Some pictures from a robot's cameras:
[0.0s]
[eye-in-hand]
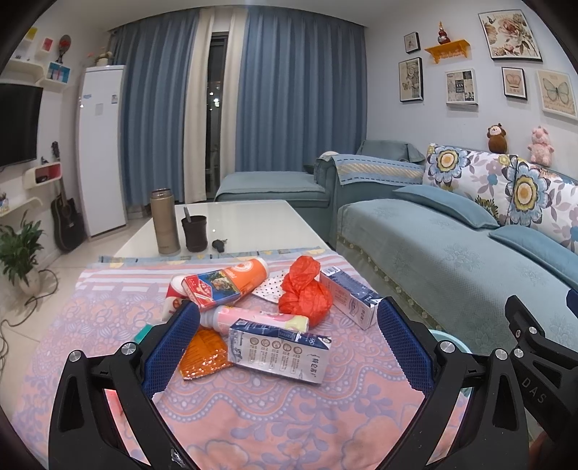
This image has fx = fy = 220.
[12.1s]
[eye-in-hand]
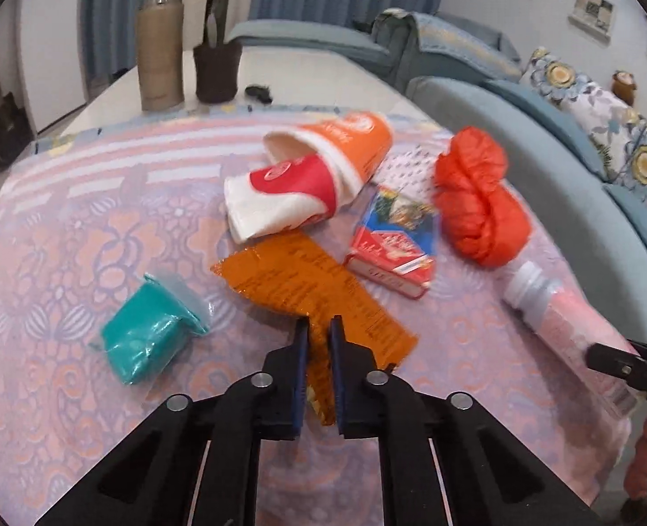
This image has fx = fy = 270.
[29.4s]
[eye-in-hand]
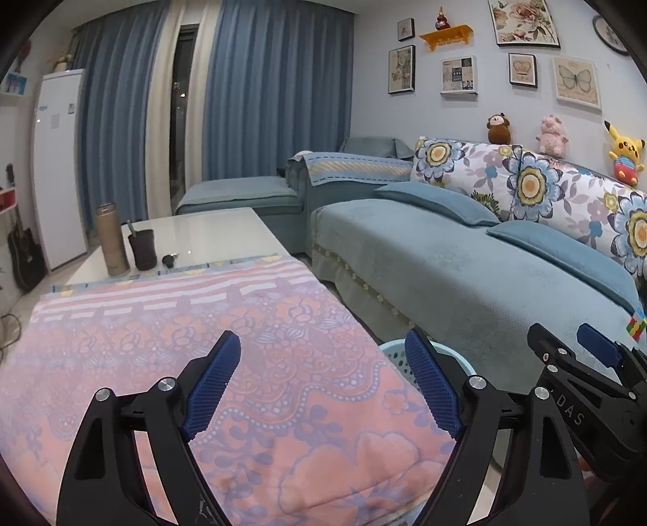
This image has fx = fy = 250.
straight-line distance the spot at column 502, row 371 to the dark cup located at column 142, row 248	0.914 metres.
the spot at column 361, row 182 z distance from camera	1.262 metres.
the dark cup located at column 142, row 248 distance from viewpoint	0.506 metres.
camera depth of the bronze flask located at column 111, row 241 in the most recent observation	0.446 metres.
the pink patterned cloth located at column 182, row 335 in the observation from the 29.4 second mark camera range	0.332 metres.
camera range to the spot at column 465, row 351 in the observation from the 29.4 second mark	0.525 metres.
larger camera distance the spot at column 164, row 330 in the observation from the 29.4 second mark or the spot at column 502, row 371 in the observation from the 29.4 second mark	The spot at column 502, row 371 in the observation from the 29.4 second mark.
